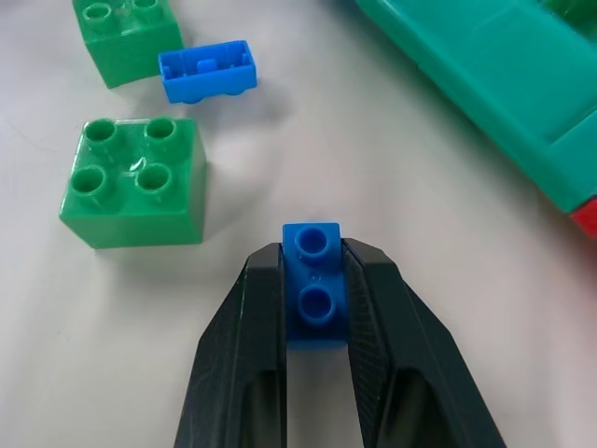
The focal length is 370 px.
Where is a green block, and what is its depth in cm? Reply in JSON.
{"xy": [135, 189], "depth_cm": 9.6}
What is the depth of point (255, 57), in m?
0.148
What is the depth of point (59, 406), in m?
0.092
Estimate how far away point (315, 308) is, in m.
0.088
